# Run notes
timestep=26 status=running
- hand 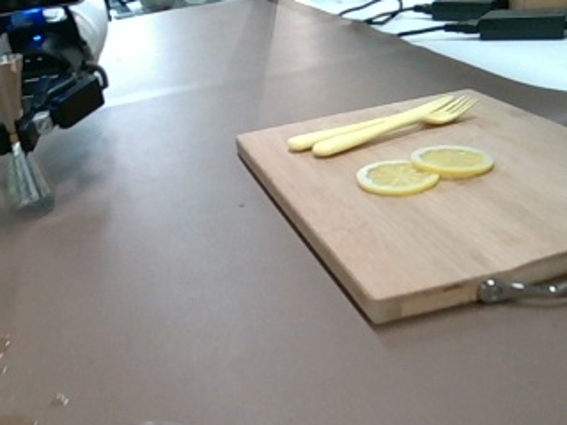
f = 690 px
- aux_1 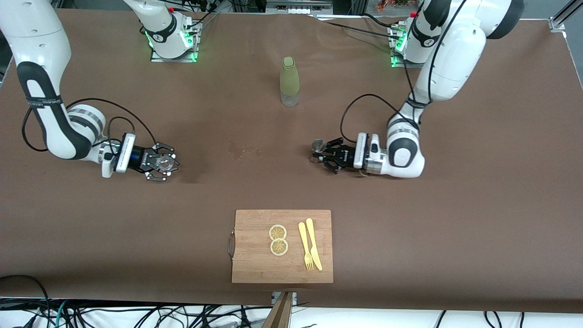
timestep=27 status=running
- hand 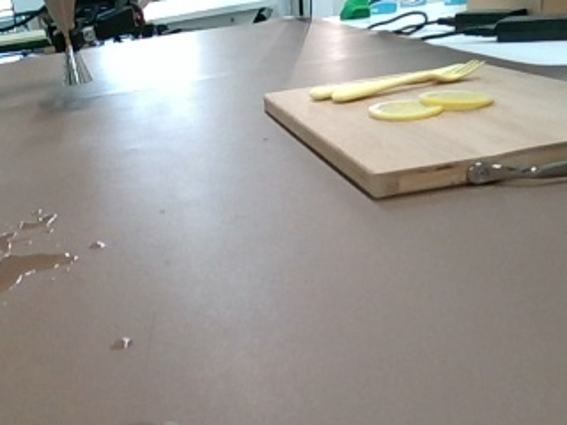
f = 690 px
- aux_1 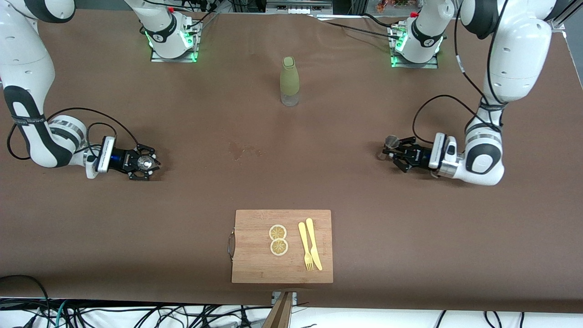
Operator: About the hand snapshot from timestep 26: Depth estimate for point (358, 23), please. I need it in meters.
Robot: The camera is 1.193 m from point (358, 23).
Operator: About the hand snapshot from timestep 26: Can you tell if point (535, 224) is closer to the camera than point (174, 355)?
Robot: No
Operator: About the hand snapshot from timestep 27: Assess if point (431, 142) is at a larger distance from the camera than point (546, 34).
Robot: No
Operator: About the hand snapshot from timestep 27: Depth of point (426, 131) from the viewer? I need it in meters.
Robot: The depth is 0.522 m.
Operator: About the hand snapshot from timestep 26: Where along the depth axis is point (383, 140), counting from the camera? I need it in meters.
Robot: The camera is 0.601 m from point (383, 140).
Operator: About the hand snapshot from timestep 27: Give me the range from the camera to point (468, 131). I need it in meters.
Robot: It's 0.511 m away.
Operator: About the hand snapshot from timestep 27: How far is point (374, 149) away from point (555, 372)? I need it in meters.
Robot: That's roughly 0.260 m.
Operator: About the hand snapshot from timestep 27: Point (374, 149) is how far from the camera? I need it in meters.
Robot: 0.489 m, roughly.
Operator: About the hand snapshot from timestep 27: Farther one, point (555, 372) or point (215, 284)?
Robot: Point (215, 284) is further.
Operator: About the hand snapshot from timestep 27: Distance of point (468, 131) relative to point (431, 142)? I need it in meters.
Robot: Around 0.034 m, point to point.
